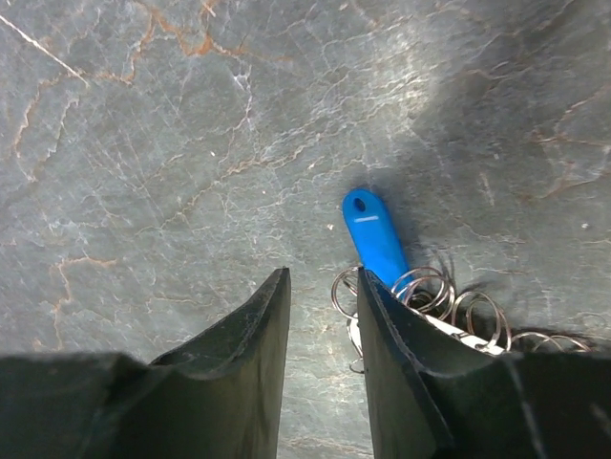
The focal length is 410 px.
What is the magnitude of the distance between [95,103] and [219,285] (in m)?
0.112

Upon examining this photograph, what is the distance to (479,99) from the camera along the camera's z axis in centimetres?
12.3

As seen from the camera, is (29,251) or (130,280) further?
(29,251)

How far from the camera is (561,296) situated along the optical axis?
0.457 feet

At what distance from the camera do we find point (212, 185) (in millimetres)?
197

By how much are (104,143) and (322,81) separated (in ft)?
0.444

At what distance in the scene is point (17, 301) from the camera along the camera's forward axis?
402 millimetres

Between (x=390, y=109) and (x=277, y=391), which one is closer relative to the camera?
(x=277, y=391)

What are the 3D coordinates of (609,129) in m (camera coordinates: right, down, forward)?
(0.085, -0.028, 0.110)

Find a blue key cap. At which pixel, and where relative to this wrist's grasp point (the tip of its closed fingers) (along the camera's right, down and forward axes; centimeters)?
(374, 234), offset (2.0, -1.6, 0.6)

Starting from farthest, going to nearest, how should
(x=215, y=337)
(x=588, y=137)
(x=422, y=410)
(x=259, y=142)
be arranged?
(x=259, y=142), (x=588, y=137), (x=215, y=337), (x=422, y=410)

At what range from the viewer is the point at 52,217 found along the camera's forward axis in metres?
0.289

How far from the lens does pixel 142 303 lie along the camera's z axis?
0.939 feet

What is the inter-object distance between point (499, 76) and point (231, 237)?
0.140 meters

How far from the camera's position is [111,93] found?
7.89 inches

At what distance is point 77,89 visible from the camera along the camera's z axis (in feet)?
0.693

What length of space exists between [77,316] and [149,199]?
0.186m

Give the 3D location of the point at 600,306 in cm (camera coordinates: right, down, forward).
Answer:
(10.1, 2.6, 13.4)
